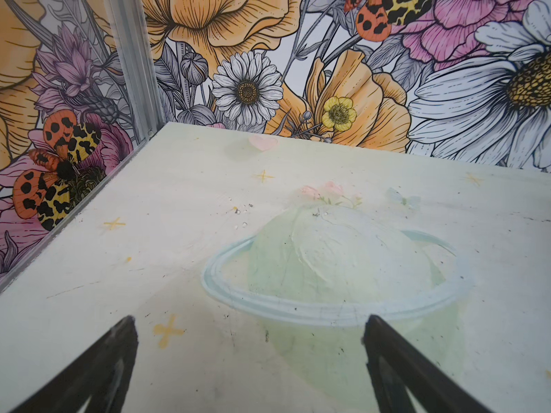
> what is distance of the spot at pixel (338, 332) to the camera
20.3 cm
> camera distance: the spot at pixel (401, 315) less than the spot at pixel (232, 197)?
Yep
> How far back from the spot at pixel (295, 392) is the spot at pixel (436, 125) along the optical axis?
25.5 cm
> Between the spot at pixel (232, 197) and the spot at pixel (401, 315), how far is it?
21.8 cm
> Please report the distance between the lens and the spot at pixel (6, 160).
21.9 cm
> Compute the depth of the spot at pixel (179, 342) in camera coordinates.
18.0 cm
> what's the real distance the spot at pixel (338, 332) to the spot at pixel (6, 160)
36.8 cm
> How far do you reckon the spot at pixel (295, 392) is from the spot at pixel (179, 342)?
9.3 cm
